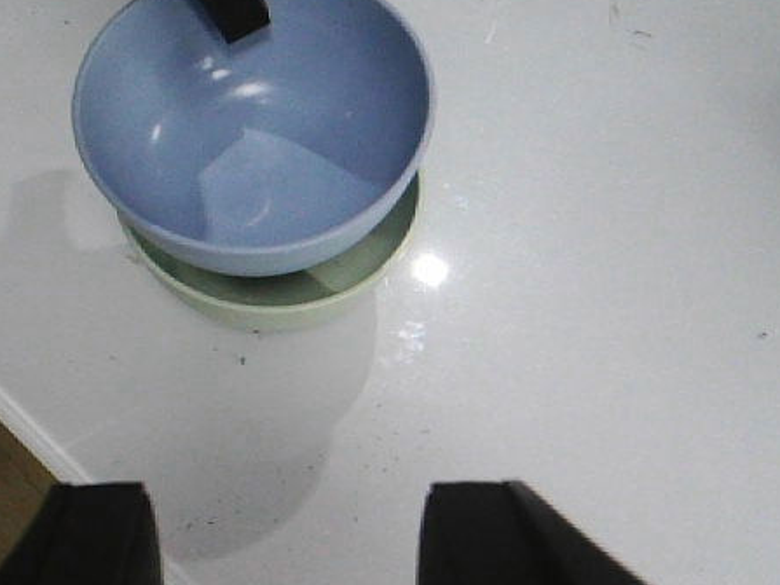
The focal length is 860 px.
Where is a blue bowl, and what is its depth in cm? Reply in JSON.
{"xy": [260, 152], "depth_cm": 39.0}
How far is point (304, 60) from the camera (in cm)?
37.7
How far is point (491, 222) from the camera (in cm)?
43.3
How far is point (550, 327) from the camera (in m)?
0.406
